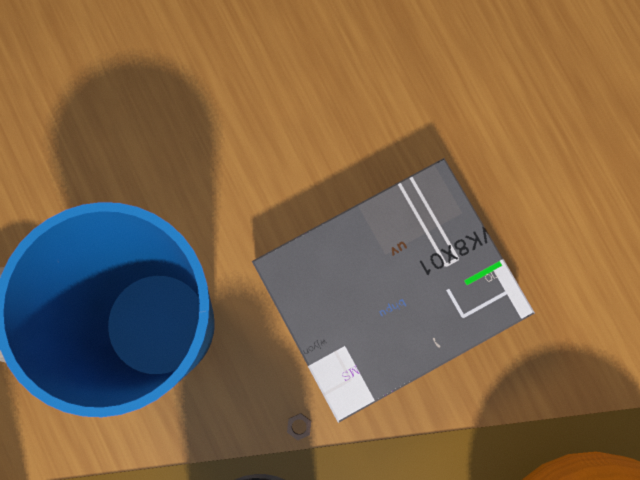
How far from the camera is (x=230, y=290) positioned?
370 mm

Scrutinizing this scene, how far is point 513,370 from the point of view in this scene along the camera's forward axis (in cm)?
36.4

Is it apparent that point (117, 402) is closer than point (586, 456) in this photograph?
Yes

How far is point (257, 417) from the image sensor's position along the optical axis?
0.361 metres

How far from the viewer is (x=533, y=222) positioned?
1.227 feet

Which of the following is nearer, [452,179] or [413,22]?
[452,179]

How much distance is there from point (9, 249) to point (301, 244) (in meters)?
0.131

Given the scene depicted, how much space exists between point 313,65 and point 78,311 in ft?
0.493

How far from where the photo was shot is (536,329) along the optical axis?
1.204 feet

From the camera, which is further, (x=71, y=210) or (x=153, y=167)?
(x=153, y=167)

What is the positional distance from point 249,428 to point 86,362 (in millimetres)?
77

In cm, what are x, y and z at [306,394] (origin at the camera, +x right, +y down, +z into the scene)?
(-0.6, 6.6, 36.3)

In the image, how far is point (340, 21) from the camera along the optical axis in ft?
1.275

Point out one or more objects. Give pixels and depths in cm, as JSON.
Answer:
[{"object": "nut", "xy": [292, 432], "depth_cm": 35.5}, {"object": "cup", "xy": [103, 310], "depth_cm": 35.6}]

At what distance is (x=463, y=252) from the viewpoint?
1.127ft

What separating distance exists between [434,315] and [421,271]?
18 mm

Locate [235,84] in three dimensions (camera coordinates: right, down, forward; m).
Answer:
(-0.038, -0.070, 0.384)

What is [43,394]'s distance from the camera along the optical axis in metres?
0.267
